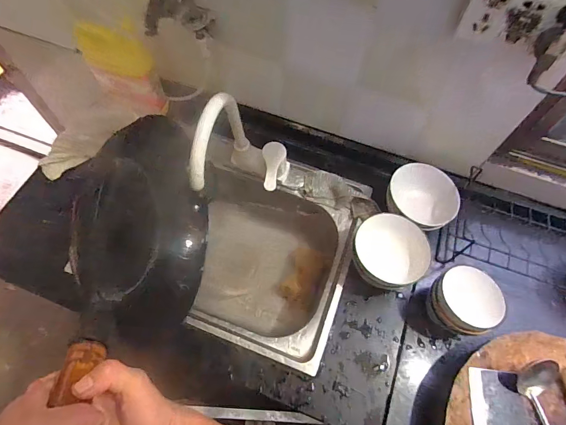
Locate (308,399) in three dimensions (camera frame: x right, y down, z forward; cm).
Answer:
(4.4, 31.9, 57.5)

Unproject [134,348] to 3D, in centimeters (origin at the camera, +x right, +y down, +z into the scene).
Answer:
(-27.2, 24.9, 61.9)

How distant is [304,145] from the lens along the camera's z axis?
2.606 feet

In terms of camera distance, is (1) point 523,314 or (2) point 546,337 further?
(1) point 523,314

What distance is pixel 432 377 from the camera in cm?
59.2

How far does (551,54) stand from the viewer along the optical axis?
428 mm

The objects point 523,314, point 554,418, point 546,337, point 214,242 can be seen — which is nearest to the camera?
point 554,418

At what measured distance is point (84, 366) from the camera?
0.31m

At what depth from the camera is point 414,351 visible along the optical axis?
610mm

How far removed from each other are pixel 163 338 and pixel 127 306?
0.09 meters

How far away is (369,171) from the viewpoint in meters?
0.74

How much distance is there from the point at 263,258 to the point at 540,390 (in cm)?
58.2

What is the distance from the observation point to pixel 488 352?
1.782 ft

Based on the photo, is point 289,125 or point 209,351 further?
point 289,125

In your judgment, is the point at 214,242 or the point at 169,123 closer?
the point at 169,123

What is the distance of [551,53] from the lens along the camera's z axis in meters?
0.43

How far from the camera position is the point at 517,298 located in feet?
2.16

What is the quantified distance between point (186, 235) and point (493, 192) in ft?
2.02

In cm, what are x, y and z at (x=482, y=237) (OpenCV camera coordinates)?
(38.7, 4.8, 65.6)

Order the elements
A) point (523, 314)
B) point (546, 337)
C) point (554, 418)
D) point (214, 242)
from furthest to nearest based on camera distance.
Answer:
1. point (214, 242)
2. point (523, 314)
3. point (546, 337)
4. point (554, 418)

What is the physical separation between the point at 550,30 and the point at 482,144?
228mm

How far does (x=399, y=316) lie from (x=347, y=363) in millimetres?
132

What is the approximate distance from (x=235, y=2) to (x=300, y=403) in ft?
2.45
